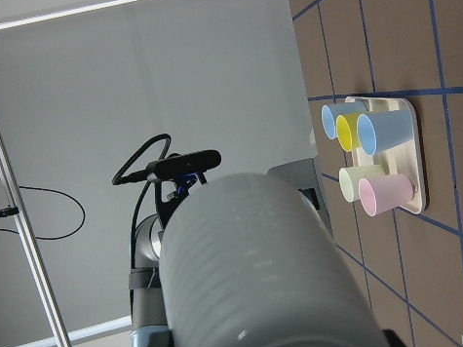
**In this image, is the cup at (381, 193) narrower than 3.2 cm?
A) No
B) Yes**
A

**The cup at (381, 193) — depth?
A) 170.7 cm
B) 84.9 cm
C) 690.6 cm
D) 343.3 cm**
B

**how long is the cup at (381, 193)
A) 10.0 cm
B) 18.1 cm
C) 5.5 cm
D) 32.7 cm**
A

